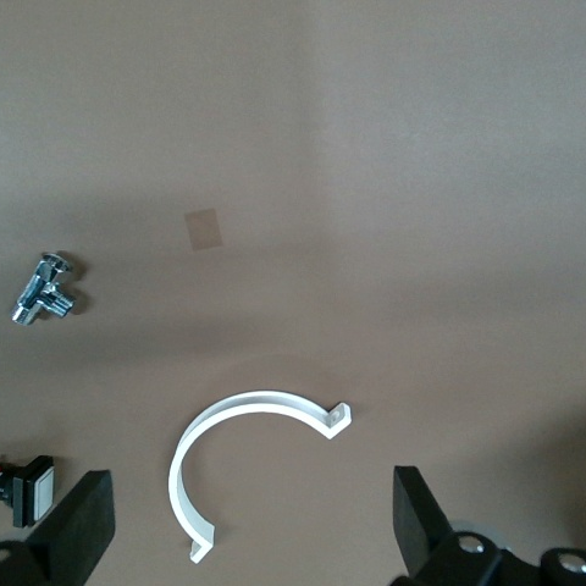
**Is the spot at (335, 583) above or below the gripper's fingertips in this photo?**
The spot at (335, 583) appears below the gripper's fingertips in the photo.

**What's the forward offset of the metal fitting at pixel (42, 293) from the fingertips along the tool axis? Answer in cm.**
19.6 centimeters along the approach axis.

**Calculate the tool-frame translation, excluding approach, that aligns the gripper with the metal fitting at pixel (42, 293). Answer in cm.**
Shift 17.4 centimeters left and 4.9 centimeters up.

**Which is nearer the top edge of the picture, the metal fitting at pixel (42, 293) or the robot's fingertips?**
The metal fitting at pixel (42, 293) is nearer the top of the picture than the robot's fingertips.

